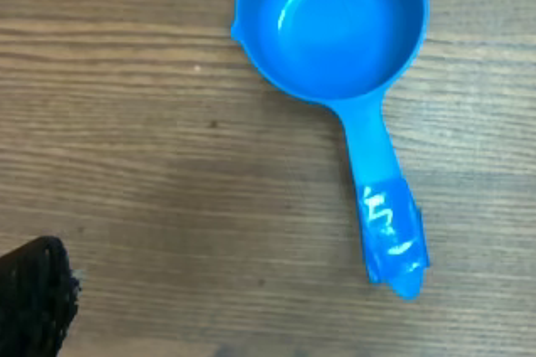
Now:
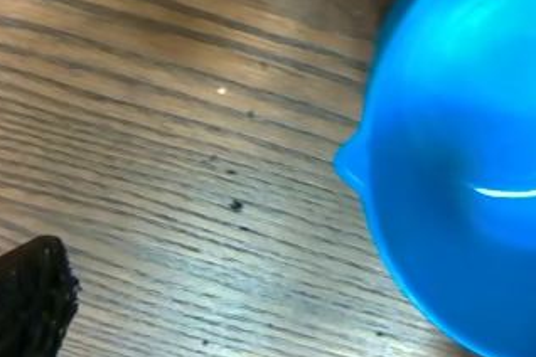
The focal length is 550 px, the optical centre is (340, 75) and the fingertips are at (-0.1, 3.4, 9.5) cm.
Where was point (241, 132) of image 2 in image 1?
[210, 85]
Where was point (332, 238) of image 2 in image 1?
[266, 129]
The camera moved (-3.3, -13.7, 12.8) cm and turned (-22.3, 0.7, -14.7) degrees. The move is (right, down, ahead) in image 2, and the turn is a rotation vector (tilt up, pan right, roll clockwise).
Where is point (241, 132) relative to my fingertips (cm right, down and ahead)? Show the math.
Match in image 1: (210, 85)
Lens distortion: small
With the camera's turn undone = (210, 85) rotated by (22.3, -0.7, 14.7) degrees = (223, -176)
Parallax in y = -176 − 132 = -308 px
Pixels from centre = -176 − 75 = -251 px
Depth = (focal length × move down − pixels from centre × move ahead) ÷ parallax = (550 × (-13.7) − (-251) × 12.8) ÷ (-308) = (-7535 − (-3212.8)) ÷ (-308) = -4322.2 ÷ (-308) = 14.0 cm
Right of the camera = (x − centre x) × depth ÷ focal length = (241 − 340) × 14.0 ÷ 550 = -2.5 cm
Down from the camera = (y − centre y) × depth ÷ focal length = (132 − 75) × 14.0 ÷ 550 = 1.5 cm
From the fingertips = (right, down, depth) − fingertips = (-2.5, 1.5, 14.0) − (-0.1, 3.4, 9.5) = (-2.4, -1.9, 4.5) cm
Is that point where the fingertips would close? no
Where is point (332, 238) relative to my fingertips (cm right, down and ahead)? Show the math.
Match in image 1: (266, 129)
Lens distortion: small
With the camera's turn undone = (266, 129) rotated by (22.3, -0.7, 14.7) degrees = (272, -111)
Parallax in y = -111 − 238 = -349 px
Pixels from centre = -111 − 75 = -186 px
Depth = (focal length × move down − pixels from centre × move ahead) ÷ parallax = (550 × (-13.7) − (-186) × 12.8) ÷ (-349) = (-7535 − (-2380.8)) ÷ (-349) = -5154.2 ÷ (-349) = 14.8 cm
Right of the camera = (x − centre x) × depth ÷ focal length = (332 − 340) × 14.8 ÷ 550 = -0.2 cm
Down from the camera = (y − centre y) × depth ÷ focal length = (238 − 75) × 14.8 ÷ 550 = 4.4 cm
From the fingertips = (right, down, depth) − fingertips = (-0.2, 4.4, 14.8) − (-0.1, 3.4, 9.5) = (-0.1, 1.0, 5.3) cm
Is that point where the fingertips would close? no
